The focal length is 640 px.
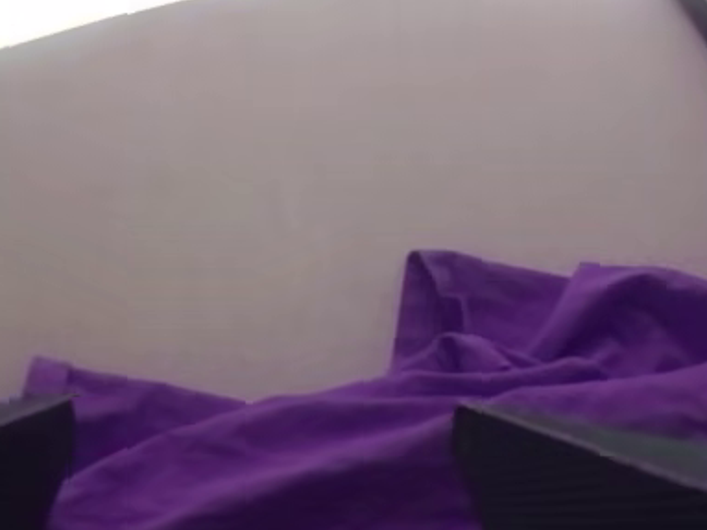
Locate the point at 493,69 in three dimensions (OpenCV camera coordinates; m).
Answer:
(0.107, -0.143, 0.450)

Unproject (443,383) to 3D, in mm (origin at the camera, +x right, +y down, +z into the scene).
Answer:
(46, 58, 312)

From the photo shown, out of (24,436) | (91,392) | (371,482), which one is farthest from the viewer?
(91,392)

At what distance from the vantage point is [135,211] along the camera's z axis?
351 millimetres

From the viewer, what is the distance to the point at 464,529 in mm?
275

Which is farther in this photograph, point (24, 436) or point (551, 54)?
point (551, 54)

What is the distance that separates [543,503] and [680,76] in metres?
0.534

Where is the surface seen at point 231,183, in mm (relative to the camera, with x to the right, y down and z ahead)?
(-71, -48, 369)

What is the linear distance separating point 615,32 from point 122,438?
1.637ft

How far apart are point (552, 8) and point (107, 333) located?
436mm

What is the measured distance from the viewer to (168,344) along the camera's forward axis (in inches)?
12.67

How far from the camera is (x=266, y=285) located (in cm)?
34.6

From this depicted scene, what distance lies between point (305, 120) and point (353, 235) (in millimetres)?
86

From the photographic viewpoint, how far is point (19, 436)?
3.18 inches

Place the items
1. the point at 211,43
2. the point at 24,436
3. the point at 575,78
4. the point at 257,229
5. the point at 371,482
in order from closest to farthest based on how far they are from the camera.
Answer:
1. the point at 24,436
2. the point at 371,482
3. the point at 257,229
4. the point at 211,43
5. the point at 575,78

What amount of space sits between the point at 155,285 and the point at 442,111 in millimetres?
222

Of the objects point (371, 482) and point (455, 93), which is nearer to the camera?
point (371, 482)

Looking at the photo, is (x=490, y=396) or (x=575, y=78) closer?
(x=490, y=396)

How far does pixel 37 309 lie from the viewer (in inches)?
12.41

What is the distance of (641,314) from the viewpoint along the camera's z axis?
358 mm

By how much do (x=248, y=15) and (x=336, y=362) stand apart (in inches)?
10.24

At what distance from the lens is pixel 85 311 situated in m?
0.320

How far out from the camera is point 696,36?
533 mm
